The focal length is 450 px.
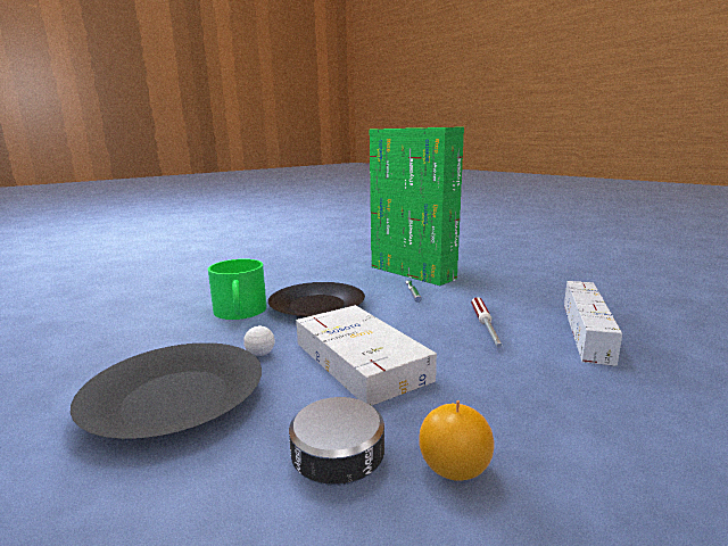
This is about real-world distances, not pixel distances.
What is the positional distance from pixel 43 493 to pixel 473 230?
1.154 meters

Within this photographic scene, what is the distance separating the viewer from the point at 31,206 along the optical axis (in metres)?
1.956

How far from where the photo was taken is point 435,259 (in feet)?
2.773

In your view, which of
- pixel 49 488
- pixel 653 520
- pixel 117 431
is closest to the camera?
pixel 653 520

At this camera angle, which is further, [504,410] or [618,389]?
[618,389]

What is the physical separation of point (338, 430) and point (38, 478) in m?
0.264

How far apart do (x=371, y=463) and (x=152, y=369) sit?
31.6 cm

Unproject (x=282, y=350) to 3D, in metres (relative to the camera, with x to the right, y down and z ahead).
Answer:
(-0.110, 0.106, 0.610)

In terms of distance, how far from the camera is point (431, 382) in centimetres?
52.4

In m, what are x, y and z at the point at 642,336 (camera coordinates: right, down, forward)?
(0.391, 0.089, 0.632)

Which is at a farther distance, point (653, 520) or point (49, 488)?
point (49, 488)

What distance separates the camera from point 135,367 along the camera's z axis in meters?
0.542

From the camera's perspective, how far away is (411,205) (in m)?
0.857

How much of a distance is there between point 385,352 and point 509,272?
0.497 metres

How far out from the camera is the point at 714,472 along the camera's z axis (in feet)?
1.251

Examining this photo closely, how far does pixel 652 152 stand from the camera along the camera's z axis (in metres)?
2.376

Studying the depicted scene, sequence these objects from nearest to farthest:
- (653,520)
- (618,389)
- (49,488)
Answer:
(653,520) → (49,488) → (618,389)

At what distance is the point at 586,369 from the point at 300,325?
0.363 meters

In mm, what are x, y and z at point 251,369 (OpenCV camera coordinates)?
(-131, 113, 527)

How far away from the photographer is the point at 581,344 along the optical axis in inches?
22.58

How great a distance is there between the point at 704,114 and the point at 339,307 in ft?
7.719

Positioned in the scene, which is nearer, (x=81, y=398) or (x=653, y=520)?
(x=653, y=520)

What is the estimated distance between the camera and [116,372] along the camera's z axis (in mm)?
527
